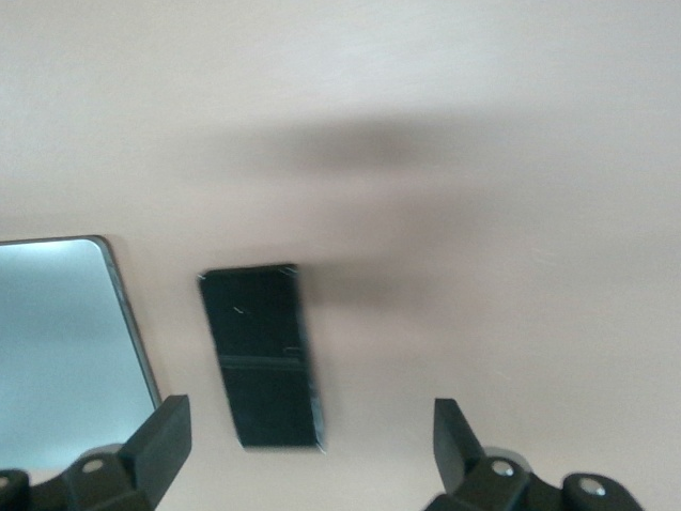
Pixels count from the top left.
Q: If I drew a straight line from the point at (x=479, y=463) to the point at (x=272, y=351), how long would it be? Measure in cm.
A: 22.0cm
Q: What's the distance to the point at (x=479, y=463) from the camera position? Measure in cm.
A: 10.7cm
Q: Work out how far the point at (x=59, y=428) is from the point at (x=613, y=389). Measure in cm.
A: 45.2cm
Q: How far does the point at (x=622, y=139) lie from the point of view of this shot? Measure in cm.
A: 24.4cm
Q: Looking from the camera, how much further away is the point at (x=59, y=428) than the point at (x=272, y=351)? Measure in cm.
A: 4.7cm
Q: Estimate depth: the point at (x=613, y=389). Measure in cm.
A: 30.4cm
